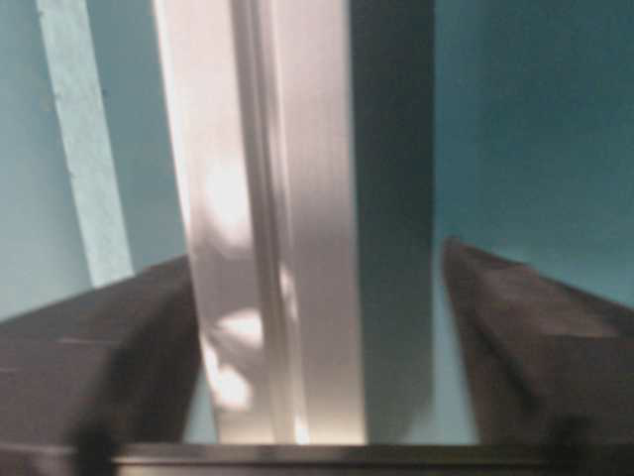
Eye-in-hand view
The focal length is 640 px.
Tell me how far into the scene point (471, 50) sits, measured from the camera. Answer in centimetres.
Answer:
15.2 cm
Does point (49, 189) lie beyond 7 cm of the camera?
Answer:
Yes
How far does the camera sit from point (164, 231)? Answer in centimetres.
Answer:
16.9 cm
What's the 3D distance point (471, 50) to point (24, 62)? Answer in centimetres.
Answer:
10.6 cm
